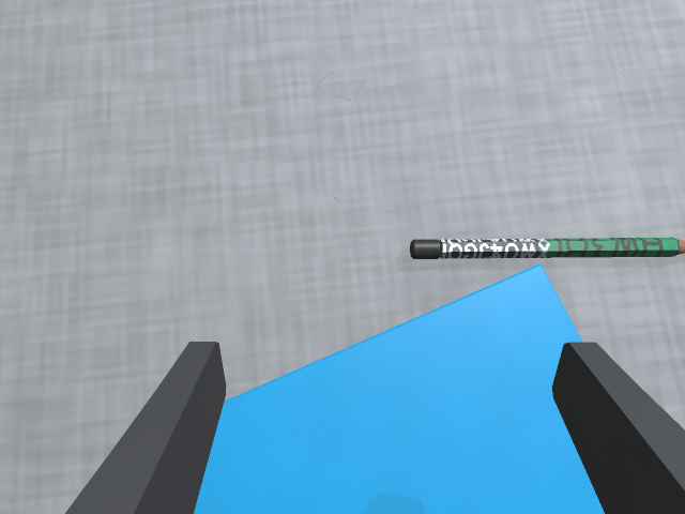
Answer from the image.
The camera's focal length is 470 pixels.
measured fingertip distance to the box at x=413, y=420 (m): 0.05
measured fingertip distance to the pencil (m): 0.10
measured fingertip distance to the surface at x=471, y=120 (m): 0.13
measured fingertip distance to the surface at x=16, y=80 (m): 0.21
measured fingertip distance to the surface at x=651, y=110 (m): 0.18
